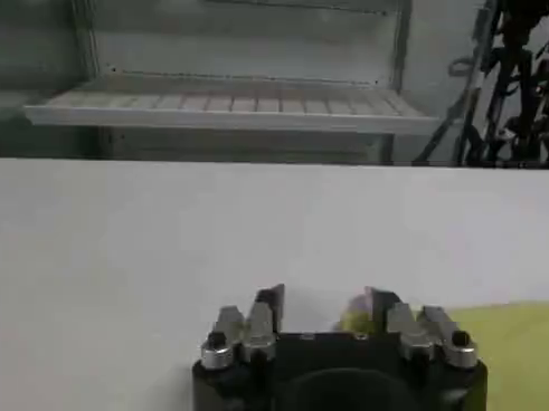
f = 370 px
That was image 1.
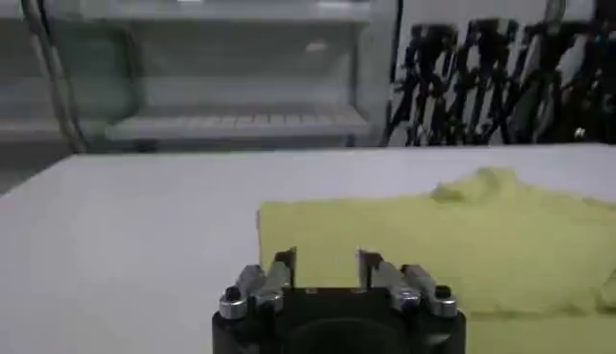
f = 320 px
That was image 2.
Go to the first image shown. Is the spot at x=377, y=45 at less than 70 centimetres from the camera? no
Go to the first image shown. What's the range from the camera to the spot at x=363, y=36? ~111.4 centimetres
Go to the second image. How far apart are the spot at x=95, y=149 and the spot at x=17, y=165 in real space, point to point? ~31.4 centimetres
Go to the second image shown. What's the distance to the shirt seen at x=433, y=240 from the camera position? ~37.8 centimetres
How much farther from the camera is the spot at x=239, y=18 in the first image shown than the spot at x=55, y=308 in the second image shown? 80.0 centimetres
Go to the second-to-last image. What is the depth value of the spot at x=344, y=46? ~112.8 centimetres
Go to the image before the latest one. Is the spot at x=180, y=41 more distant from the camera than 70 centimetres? yes
